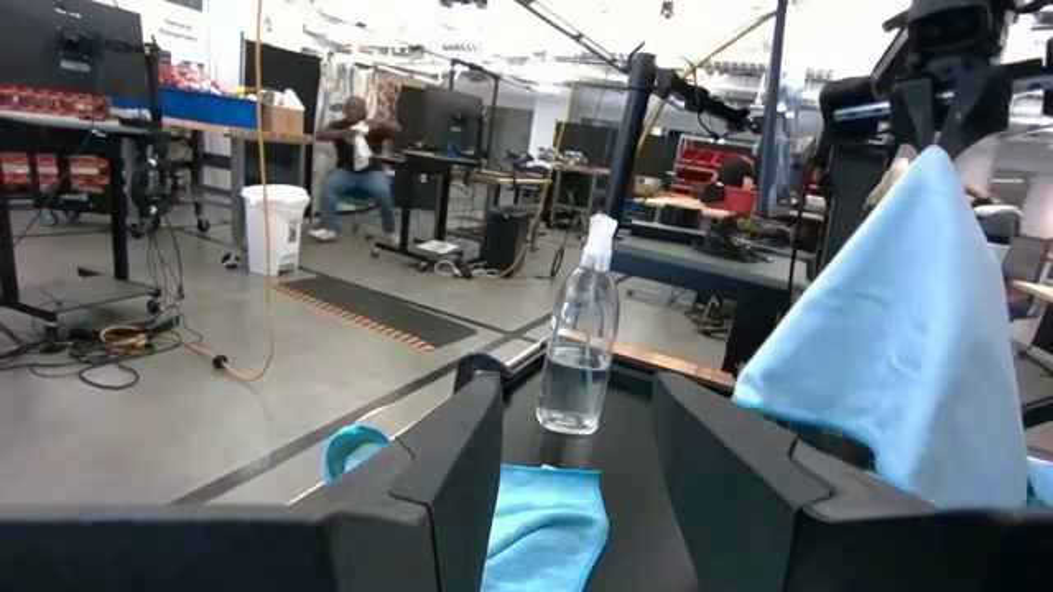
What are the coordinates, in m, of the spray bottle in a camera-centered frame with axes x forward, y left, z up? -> (0.594, -0.058, -0.027)
